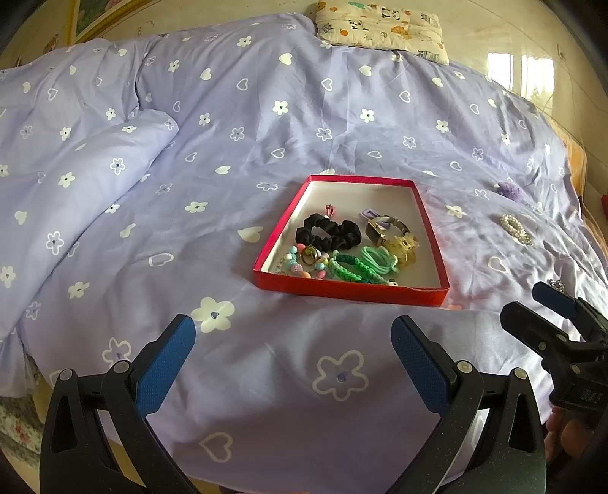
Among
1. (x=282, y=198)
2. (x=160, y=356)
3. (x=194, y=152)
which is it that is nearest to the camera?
(x=160, y=356)

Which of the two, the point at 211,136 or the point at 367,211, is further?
the point at 211,136

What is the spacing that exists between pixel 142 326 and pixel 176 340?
0.176 meters

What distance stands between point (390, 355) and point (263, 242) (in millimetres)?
223

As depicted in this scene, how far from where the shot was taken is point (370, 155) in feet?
1.713

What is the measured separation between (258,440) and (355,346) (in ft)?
0.351

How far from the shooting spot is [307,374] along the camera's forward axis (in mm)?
162

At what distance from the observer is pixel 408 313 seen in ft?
0.589

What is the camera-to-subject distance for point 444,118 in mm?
513

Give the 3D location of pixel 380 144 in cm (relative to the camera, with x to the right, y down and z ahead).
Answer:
(23.4, -28.2, 55.2)

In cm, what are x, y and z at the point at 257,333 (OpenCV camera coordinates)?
(-3.1, 7.3, 19.8)

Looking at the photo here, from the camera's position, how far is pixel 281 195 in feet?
1.391

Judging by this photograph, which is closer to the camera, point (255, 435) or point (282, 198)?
point (255, 435)

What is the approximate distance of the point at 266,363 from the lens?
0.171 metres

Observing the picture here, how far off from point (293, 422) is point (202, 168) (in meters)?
0.555

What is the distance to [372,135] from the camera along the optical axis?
1.845ft

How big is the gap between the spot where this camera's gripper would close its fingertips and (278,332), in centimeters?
6.8

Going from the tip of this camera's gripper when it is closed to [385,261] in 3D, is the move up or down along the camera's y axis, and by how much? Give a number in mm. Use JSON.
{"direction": "up", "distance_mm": 22}

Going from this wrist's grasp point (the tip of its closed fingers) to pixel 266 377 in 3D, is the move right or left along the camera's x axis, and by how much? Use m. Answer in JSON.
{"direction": "left", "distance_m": 0.021}

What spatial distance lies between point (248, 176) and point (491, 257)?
48.8 centimetres

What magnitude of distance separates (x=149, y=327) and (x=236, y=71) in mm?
662

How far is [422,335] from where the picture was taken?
85 mm

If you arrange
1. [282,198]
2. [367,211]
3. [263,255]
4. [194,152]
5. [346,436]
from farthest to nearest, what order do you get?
[194,152], [282,198], [367,211], [263,255], [346,436]

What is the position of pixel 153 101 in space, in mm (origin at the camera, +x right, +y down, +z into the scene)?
(-474, -506, 573)

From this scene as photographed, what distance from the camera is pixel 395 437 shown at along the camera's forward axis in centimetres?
11.4

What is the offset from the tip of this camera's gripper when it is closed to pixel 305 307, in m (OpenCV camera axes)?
(0.012, 0.021, 0.092)
